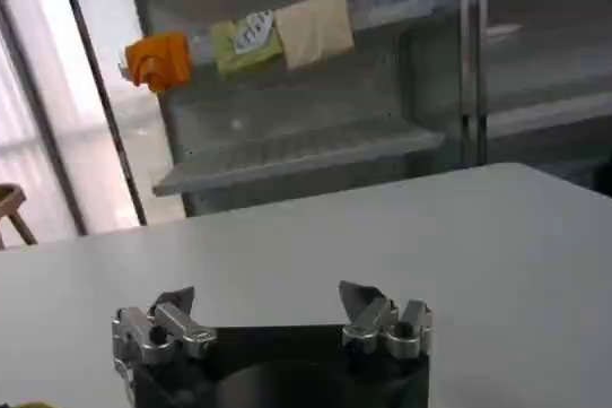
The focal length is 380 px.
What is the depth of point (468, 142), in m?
1.004
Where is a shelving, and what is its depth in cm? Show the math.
Position in the image: (372, 139)
Endpoints: (165, 176), (425, 130)
Size in pixels = √((425 - 165)² + (176 - 130)²) = 264 px
Real size ≈ 86.8 cm
Distance from the camera = focal length · real size / size in pixels = 380 · 86.8 / 264 = 124.9 cm
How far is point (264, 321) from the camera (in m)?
0.341
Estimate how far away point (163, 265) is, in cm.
49.8
